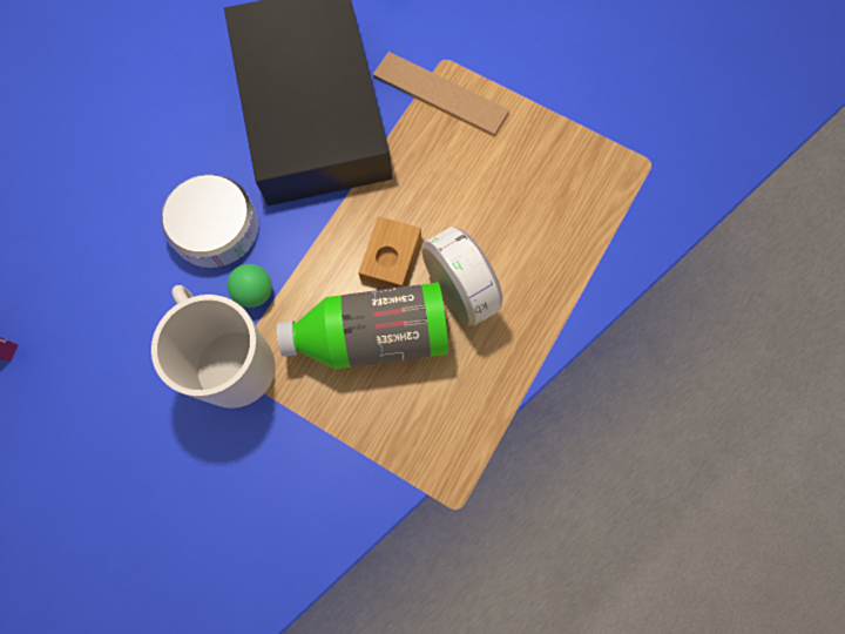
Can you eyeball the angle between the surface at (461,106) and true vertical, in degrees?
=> 90 degrees
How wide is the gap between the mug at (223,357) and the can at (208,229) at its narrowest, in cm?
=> 3.8cm
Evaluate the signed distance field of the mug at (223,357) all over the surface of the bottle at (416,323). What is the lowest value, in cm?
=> 1.1cm
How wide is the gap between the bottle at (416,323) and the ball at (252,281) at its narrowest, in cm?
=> 3.2cm
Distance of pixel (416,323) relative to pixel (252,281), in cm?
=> 15.4cm
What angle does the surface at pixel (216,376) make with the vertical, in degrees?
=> 90 degrees
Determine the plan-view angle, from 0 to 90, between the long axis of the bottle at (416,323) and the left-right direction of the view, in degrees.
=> 8 degrees
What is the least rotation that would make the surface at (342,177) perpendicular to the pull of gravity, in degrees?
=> 90 degrees
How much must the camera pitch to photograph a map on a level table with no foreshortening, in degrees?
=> 17 degrees
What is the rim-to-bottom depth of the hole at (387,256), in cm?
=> 1.0cm
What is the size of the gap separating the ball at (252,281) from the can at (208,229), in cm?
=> 1.7cm
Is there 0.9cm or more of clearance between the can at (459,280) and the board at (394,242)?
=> yes
